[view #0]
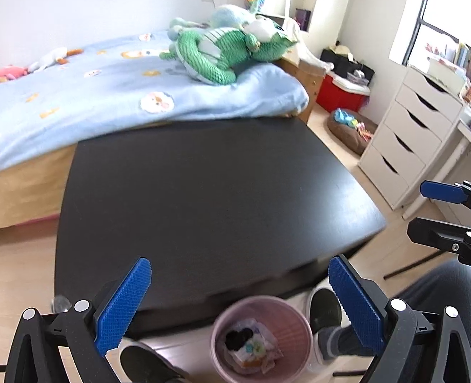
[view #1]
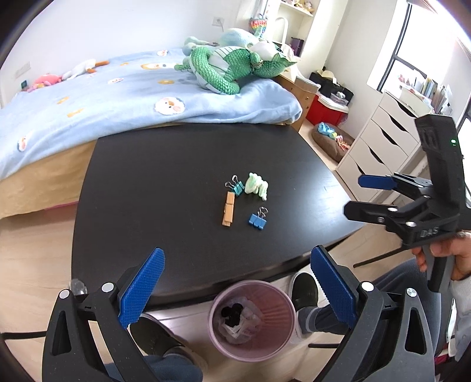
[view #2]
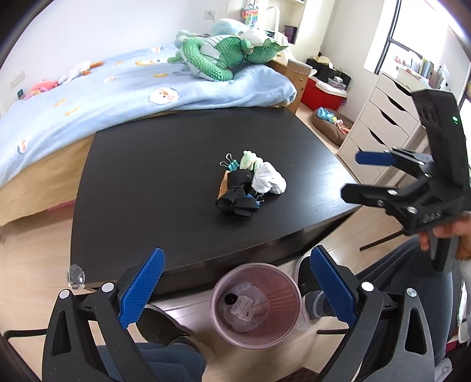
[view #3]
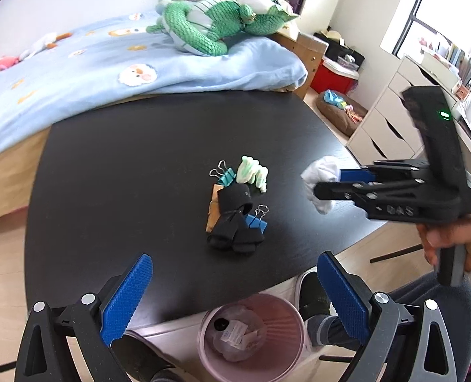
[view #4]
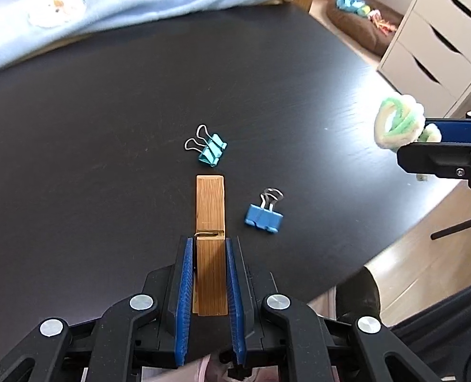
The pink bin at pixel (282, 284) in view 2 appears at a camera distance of 42 cm.
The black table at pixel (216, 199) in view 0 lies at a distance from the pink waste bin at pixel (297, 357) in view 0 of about 38 cm.
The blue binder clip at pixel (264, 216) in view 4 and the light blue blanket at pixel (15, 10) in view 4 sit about 44 cm from each other.
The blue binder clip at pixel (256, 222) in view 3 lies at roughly 24 cm from the camera.
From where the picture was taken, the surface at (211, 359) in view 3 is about 32 cm away.
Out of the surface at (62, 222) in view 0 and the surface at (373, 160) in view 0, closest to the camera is the surface at (62, 222) in view 0.
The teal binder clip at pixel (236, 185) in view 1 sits 32 cm from the camera.
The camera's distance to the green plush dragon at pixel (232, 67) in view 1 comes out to 47 cm.
